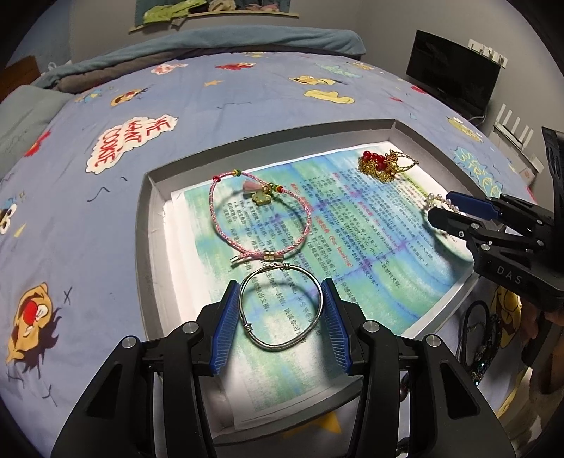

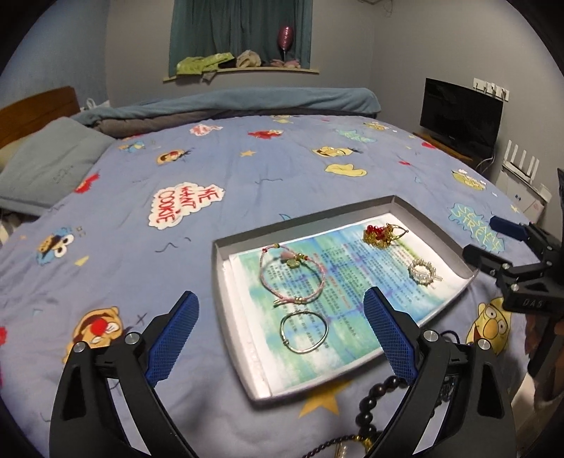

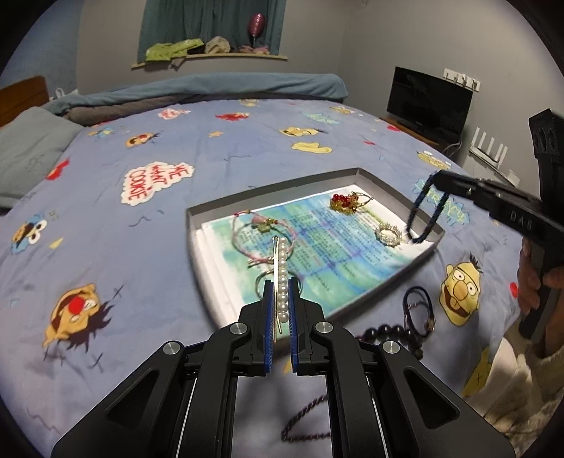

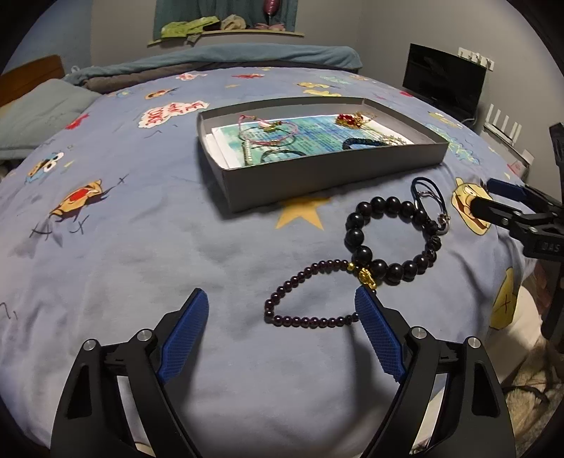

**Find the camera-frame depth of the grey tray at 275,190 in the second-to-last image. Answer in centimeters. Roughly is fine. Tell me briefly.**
Looks like 30 cm.

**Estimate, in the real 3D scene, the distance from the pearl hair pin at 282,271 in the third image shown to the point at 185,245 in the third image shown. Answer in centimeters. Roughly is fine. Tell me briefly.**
Approximately 17 cm.

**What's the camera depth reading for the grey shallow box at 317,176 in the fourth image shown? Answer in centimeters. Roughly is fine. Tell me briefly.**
Depth: 16 cm.

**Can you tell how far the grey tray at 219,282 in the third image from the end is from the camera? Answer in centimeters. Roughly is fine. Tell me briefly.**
I'd estimate 22 cm.

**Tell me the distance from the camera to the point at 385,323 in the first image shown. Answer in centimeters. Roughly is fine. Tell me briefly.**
About 12 cm.

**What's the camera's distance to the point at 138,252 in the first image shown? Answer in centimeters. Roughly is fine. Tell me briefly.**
It's roughly 11 cm from the lens.

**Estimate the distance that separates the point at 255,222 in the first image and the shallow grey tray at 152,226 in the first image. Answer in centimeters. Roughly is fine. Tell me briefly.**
~8 cm

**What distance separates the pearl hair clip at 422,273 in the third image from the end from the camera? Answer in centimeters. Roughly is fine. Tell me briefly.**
24 cm or so.

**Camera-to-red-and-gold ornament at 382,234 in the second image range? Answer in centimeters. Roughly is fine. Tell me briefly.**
Depth: 29 cm.

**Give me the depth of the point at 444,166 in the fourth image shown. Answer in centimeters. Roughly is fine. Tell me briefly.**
I'd say 23 cm.

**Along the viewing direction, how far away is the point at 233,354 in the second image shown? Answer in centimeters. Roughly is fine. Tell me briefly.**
Around 15 cm.

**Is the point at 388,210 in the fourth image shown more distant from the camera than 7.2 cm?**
Yes.

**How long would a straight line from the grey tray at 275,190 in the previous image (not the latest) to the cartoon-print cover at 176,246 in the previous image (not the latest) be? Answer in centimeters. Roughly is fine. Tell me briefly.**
Roughly 15 cm in a straight line.

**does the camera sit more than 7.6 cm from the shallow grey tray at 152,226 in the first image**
Yes.

